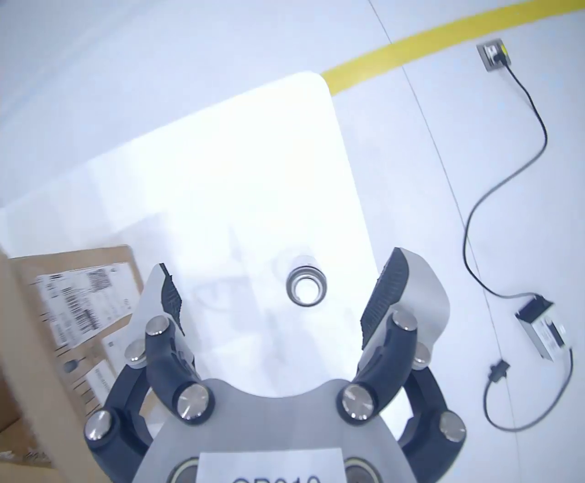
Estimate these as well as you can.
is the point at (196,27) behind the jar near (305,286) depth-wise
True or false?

True.

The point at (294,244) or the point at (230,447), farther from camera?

Probably the point at (294,244).

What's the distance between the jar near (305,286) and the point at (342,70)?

Straight line: 0.942 m.

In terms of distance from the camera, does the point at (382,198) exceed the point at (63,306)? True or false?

True.

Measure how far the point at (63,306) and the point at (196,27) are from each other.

It's about 1.155 m.

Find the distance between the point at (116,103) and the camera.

Its depth is about 0.906 m.

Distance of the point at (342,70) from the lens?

Around 0.824 m.

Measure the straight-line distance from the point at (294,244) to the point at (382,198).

About 0.651 m.

